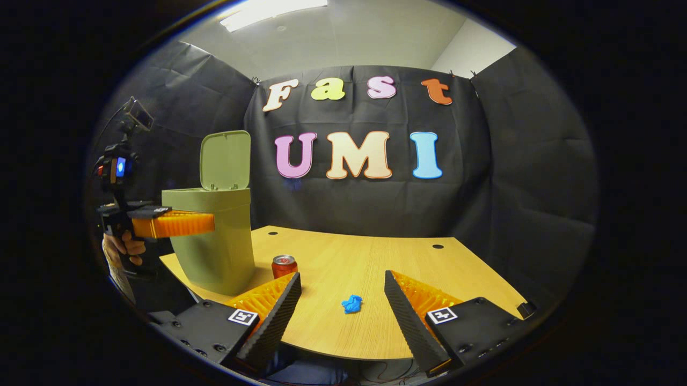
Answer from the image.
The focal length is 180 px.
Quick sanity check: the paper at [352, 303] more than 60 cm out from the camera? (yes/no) no
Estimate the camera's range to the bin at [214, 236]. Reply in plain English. It's roughly 28.3 cm from the lens.
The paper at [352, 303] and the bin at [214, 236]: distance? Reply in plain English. My estimate is 32.3 cm.
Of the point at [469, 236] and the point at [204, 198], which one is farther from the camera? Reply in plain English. The point at [469, 236] is the more distant one.
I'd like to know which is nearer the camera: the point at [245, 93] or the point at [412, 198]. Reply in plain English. Closer: the point at [412, 198]
